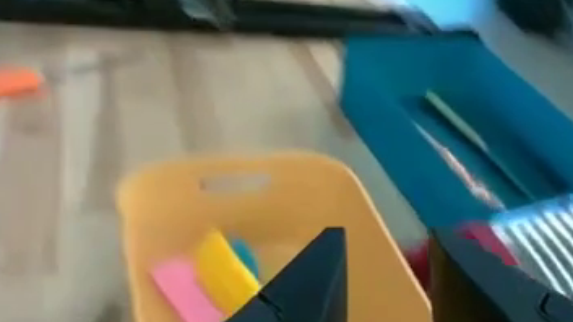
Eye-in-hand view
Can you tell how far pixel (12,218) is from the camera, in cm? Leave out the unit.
36.9
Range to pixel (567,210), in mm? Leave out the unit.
330
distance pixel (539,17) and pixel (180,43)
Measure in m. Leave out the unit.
3.194
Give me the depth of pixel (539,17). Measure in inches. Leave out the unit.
125.0
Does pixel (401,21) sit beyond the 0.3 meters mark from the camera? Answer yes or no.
Yes
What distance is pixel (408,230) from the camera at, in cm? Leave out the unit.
42.5
